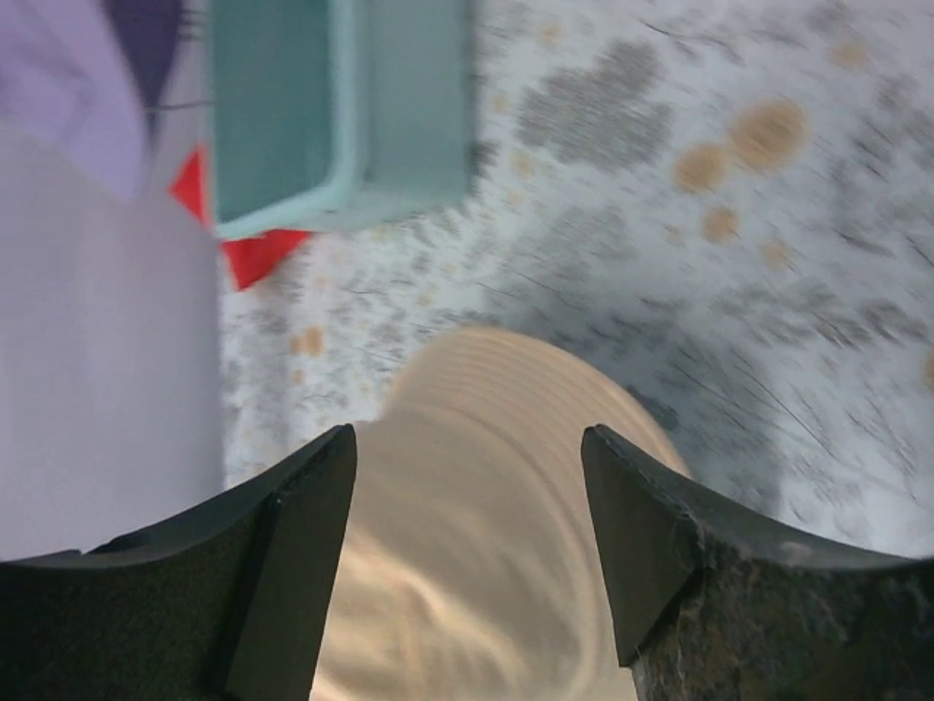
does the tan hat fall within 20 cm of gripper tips yes
